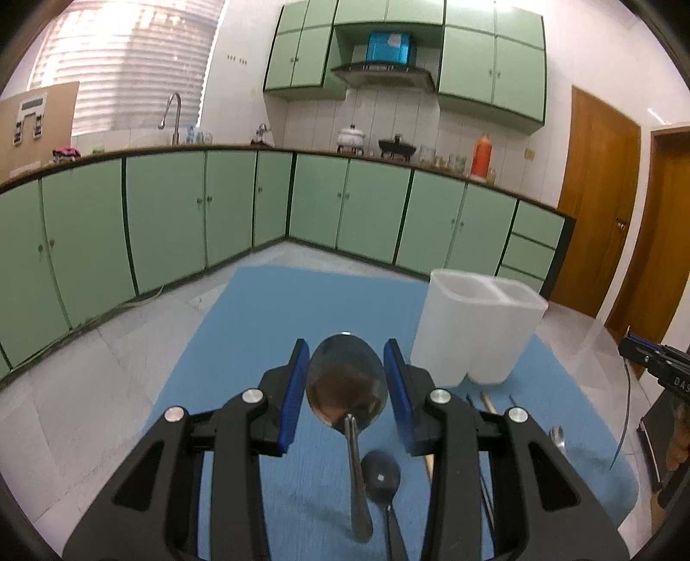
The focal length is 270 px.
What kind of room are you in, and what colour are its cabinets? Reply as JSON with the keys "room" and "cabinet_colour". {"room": "kitchen", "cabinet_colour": "green"}
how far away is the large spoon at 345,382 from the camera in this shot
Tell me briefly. Roughly 0.3 feet.
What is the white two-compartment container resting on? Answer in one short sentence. The white container is on the blue tabletop.
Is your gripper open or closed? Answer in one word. Open
